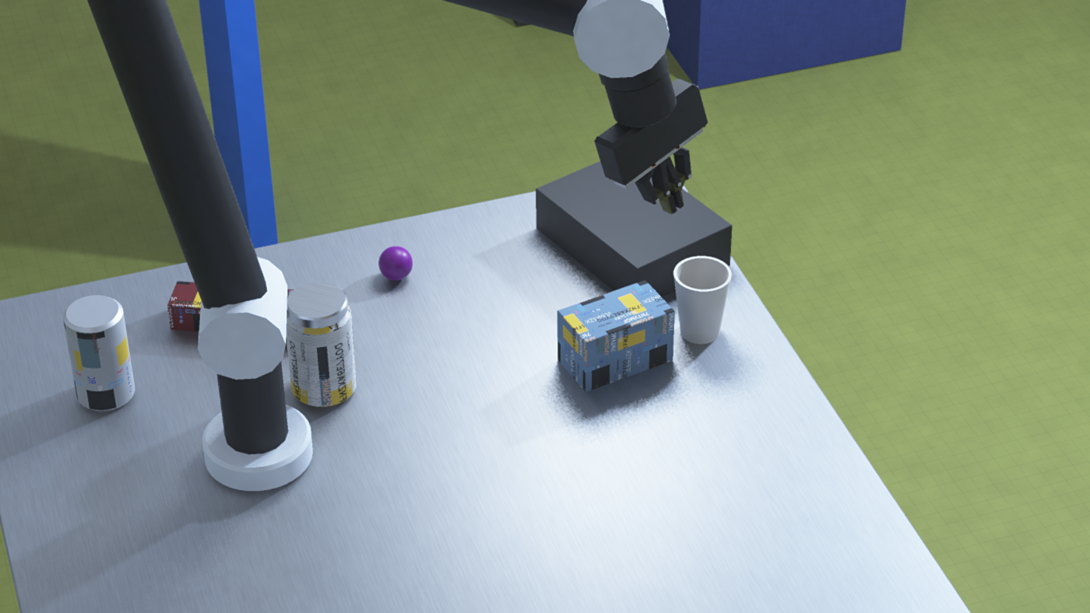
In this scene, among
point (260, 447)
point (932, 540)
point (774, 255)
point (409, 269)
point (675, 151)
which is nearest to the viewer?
point (675, 151)

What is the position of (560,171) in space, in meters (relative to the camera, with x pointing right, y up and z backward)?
(0.031, 0.261, -4.456)

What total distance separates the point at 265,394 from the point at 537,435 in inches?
12.51

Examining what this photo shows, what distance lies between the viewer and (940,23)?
191.85 inches

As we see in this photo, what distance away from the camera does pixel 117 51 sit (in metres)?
2.182

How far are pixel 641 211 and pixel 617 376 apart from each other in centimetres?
25.5

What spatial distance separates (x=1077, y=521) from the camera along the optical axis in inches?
145.02

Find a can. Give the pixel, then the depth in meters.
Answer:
(99,352), 2.554 meters

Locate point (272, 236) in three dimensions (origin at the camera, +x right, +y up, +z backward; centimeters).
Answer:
(-49.3, 12.6, -417.9)

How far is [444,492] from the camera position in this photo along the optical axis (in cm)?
250.3

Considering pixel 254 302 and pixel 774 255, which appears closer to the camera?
pixel 254 302

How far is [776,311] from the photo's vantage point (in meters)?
4.111

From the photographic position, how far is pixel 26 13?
4931mm

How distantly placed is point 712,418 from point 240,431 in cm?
53.0

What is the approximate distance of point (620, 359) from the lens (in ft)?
8.625

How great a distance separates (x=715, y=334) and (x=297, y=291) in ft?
1.623

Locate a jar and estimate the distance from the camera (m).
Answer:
(320, 345), 2.551 m

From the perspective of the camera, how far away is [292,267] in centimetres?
281.9

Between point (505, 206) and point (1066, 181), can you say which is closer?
point (505, 206)
